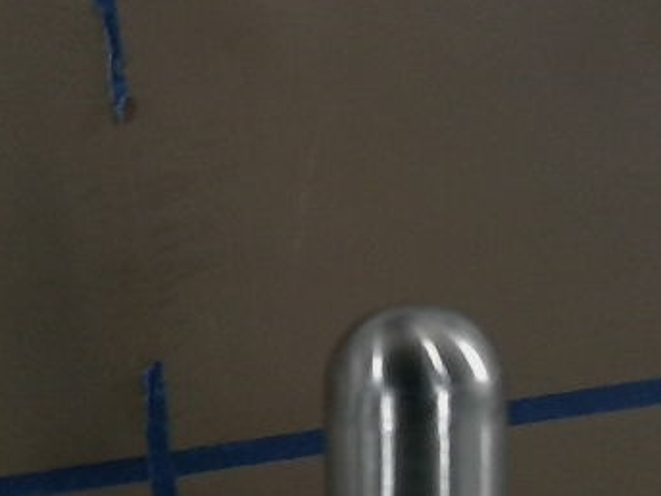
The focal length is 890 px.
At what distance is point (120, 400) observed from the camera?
1.141ft

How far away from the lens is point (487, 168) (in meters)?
0.364

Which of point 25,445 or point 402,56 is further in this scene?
point 402,56

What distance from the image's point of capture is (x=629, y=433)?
0.330m

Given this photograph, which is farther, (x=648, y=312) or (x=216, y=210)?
(x=216, y=210)

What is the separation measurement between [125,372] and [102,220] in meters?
0.064

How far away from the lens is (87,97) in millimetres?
386

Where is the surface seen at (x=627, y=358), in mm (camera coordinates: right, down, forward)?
(114, 42, 338)

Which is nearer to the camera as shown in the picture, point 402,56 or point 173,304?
point 173,304

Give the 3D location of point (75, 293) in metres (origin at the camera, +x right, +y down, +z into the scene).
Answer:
(-0.102, 0.018, 0.362)

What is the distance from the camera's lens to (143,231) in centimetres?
36.7

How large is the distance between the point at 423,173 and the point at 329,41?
7.1 cm

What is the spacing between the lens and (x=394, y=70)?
0.380m

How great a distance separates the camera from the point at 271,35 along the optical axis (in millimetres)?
388

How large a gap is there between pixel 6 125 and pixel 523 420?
0.805 feet

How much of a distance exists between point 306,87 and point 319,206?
53 mm

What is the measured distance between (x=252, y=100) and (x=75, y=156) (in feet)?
0.253

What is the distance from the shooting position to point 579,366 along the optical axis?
13.34 inches

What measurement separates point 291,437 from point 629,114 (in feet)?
0.618

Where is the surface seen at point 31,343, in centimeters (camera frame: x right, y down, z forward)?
(-11.9, 3.8, 35.7)

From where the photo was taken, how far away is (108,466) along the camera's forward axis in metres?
0.341
